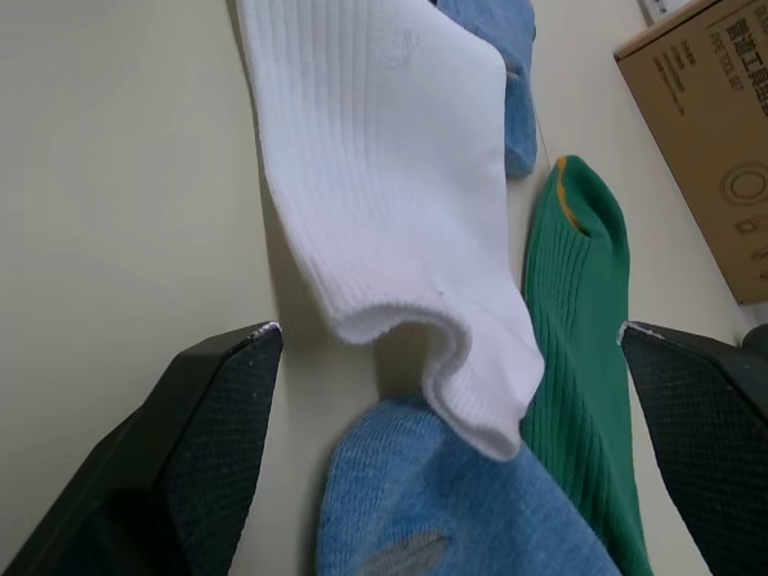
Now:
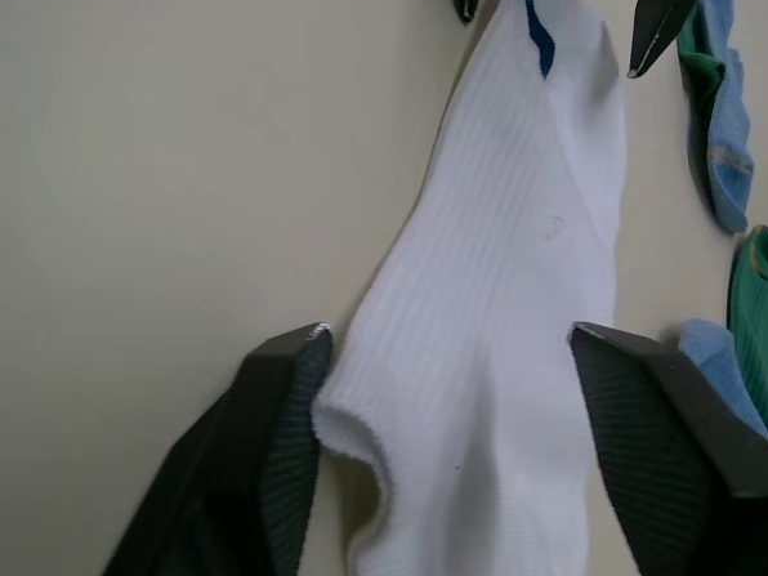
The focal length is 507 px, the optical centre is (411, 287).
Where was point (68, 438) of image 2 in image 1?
out of view
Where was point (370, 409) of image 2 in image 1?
moved
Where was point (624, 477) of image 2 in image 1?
on the gripper
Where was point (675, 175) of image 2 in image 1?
hidden
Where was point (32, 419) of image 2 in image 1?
out of view
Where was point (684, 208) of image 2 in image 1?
hidden
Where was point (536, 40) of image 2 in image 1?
out of view
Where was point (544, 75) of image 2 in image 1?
out of view
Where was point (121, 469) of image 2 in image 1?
out of view
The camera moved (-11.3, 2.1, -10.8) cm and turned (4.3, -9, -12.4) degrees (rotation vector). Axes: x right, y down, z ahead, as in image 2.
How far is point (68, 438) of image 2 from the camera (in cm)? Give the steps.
Same point in image 1: out of view, so can't triangulate
Depth by eye ≈ 7.6 cm
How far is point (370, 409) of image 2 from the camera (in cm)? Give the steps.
Same point in image 1: it moved, so can't triangulate
Depth by eye ≈ 9.4 cm
